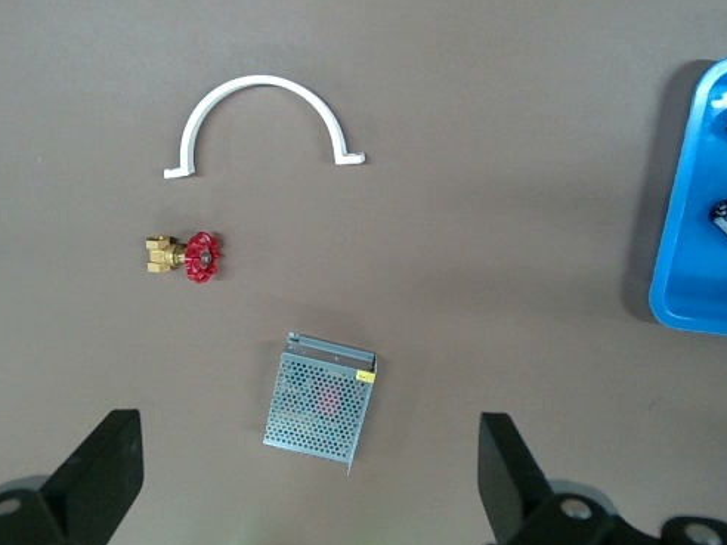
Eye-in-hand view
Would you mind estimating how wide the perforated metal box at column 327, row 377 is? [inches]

A gripper closing on the perforated metal box at column 327, row 377 needs an opening of about 3.8 in.

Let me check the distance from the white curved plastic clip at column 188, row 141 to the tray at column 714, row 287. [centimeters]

Measured in 3D, the distance from the white curved plastic clip at column 188, row 141 to the tray at column 714, row 287 is 55.3 cm.

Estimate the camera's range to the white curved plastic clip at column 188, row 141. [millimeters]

The range from the camera to the white curved plastic clip at column 188, row 141 is 565 mm.

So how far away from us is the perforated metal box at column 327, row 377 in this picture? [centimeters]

In this image, the depth of the perforated metal box at column 327, row 377 is roughly 59.1 cm.

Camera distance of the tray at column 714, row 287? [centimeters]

Relative to the camera, the tray at column 714, row 287 sits at a depth of 58.1 cm.

